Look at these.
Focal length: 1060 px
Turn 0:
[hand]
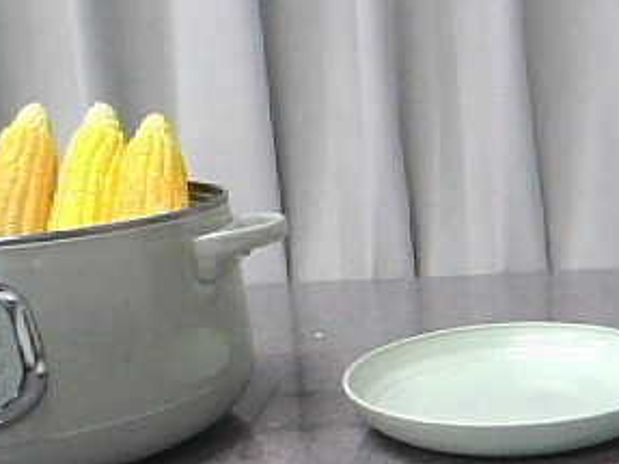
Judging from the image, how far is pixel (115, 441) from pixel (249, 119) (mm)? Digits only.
511
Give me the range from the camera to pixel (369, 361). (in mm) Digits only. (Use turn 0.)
650
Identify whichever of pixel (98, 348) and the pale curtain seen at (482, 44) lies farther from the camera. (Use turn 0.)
pale curtain seen at (482, 44)
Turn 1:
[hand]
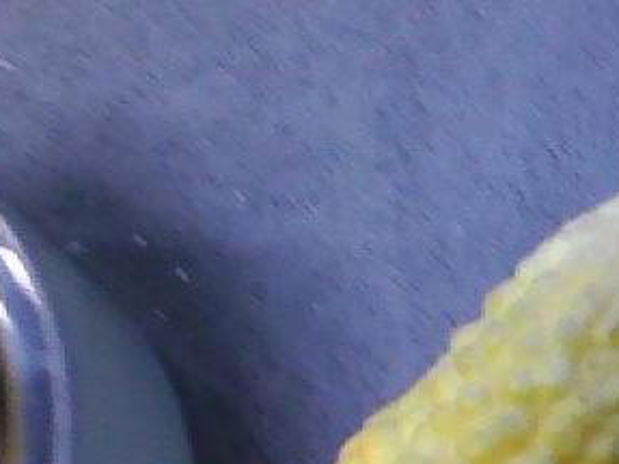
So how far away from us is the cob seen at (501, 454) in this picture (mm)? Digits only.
98
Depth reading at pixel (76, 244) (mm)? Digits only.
437
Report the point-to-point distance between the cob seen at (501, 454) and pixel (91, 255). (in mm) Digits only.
350
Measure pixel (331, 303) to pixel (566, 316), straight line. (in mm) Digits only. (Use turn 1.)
311
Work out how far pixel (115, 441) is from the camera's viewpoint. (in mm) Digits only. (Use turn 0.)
547
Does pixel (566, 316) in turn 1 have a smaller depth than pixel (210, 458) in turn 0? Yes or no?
Yes
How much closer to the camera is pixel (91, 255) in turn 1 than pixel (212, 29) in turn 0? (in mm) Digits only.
573
